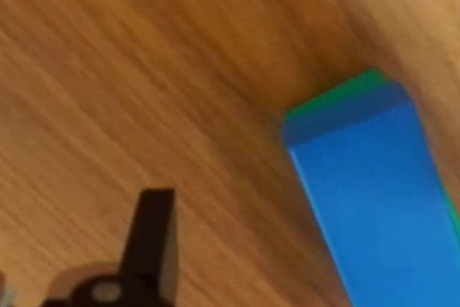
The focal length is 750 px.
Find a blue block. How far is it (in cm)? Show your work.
Location: (359, 148)
Opposite edges: (337, 265), (452, 225)
Span in the image = √((452 − 337)² + (265 − 225)²) = 122 px
True span ≈ 2.8 cm
Depth = focal length × true span / span in the image = 750 × 2.8 / 122 = 17.2 cm
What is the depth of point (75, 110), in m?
0.203
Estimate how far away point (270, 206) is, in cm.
22.0
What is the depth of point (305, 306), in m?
0.234
